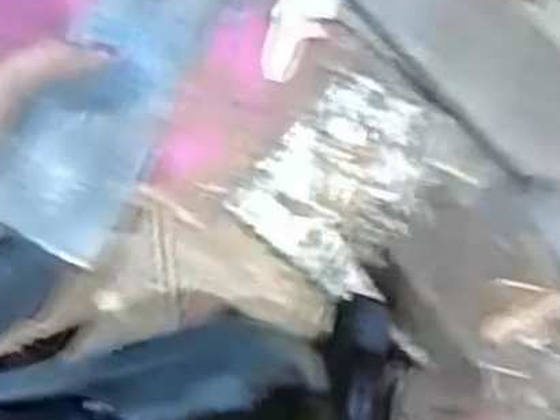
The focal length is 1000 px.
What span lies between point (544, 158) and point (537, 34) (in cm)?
11.4

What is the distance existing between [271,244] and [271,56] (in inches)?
5.99

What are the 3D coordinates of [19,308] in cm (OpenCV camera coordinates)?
(-18.2, 7.0, 69.3)

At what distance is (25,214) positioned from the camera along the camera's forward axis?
0.448 m

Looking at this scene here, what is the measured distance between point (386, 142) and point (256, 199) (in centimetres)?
11.4

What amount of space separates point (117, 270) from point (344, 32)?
0.879 feet

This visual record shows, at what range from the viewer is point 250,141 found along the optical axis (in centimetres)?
78.3

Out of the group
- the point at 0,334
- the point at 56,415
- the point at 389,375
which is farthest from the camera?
the point at 389,375

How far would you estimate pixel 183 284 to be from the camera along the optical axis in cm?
75.1

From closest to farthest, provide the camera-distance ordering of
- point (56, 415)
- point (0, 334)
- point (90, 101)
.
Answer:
point (90, 101), point (56, 415), point (0, 334)

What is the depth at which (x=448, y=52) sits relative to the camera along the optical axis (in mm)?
820

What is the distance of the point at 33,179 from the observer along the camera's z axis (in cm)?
44.9

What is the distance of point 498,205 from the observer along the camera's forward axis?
2.498 feet

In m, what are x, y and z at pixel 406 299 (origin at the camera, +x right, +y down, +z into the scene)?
(0.089, 0.064, 0.741)

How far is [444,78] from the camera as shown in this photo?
81.5cm

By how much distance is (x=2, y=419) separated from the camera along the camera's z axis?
0.607m

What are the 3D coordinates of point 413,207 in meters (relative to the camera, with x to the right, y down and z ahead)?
(0.101, -0.002, 0.792)

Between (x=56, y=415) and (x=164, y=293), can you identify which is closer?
(x=56, y=415)

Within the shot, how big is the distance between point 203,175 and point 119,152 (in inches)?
11.89

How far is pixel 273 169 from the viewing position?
779mm

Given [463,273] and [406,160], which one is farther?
[406,160]

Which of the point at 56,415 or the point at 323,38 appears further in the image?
the point at 323,38

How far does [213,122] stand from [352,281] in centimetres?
16.2
